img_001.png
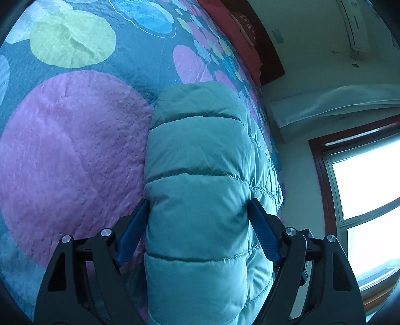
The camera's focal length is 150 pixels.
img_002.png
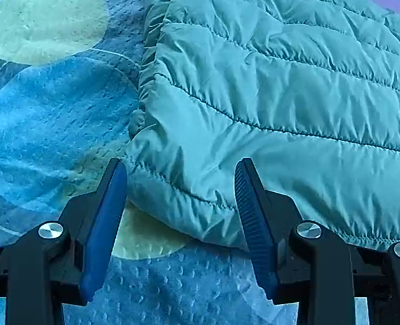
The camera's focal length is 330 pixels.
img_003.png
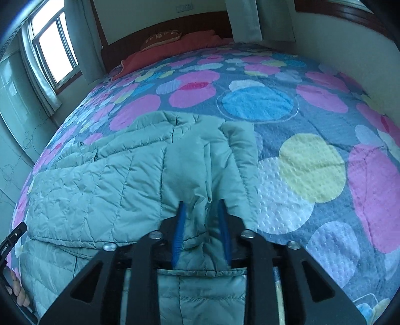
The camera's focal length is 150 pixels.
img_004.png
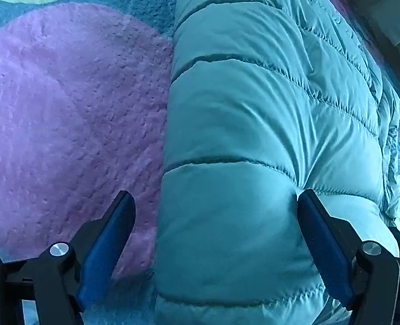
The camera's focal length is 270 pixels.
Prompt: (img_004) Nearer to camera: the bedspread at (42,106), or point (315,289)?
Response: Closer: point (315,289)

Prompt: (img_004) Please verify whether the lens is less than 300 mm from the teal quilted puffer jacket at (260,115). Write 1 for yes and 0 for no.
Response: 1

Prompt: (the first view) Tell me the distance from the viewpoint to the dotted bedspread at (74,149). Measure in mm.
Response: 79 mm from the camera.

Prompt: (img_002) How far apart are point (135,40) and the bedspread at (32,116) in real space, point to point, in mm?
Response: It comes to 100 mm.

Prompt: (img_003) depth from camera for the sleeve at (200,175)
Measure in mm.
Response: Estimated at 164 mm.

